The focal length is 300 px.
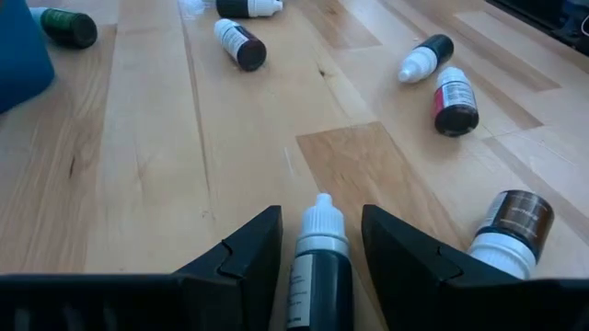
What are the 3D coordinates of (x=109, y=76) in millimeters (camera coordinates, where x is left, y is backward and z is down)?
(108, -169, -53)

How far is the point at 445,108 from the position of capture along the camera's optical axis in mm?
139

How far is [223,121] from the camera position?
148 mm

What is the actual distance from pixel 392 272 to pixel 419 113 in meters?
0.107

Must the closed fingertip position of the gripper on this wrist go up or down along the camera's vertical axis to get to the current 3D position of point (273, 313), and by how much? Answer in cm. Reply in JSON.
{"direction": "down", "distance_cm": 2.6}

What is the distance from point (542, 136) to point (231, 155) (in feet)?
0.519

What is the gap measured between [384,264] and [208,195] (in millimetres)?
71

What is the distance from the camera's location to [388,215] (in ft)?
0.309

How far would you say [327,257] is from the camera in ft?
0.282

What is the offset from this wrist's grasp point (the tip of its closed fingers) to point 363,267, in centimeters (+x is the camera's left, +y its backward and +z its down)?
(-1.3, 0.7, 1.5)

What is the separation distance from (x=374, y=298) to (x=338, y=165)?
2.25 inches

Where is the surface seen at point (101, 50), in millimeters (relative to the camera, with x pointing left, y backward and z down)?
(124, -188, -75)

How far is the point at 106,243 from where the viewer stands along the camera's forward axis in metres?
0.104

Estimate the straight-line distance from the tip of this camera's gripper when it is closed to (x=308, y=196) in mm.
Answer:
15

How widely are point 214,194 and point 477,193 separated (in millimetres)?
110

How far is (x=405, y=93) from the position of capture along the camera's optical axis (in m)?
0.172

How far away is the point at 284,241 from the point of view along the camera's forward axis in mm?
107

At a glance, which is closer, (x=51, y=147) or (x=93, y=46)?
(x=51, y=147)

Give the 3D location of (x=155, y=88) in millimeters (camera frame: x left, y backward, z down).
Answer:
(78, -164, -44)

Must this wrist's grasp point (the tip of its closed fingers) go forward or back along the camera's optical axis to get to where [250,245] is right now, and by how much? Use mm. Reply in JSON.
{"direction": "back", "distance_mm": 36}

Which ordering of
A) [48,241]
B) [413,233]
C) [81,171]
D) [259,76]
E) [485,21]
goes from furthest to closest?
[485,21], [259,76], [81,171], [48,241], [413,233]

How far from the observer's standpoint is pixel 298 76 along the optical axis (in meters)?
0.178

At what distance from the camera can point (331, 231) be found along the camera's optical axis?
0.093m

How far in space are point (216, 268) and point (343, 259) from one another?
4.1 cm

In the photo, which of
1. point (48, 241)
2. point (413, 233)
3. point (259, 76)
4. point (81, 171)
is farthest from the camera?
point (259, 76)

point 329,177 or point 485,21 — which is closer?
point 329,177

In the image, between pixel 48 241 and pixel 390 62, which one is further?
pixel 390 62
